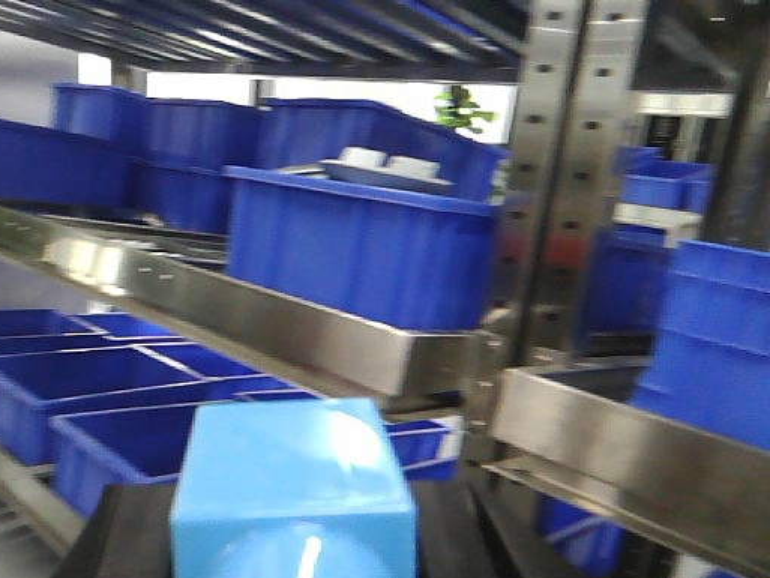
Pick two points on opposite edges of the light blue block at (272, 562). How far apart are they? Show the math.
Physical size ~ 3.1 cm
Endpoints: (173, 566), (416, 558)
Size in the image = sqrt((416 - 173)**2 + (566 - 558)**2) = 243 px
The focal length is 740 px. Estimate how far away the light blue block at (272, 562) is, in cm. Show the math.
Depth = focal length * physical size / size in the image = 740 * 3.1 / 243 = 9.4 cm
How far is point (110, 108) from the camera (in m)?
2.00
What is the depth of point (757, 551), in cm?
59.1
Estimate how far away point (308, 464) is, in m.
0.10
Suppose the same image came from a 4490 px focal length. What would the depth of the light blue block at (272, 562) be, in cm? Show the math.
Depth = focal length * physical size / size in the image = 4490 * 3.1 / 243 = 57.3 cm
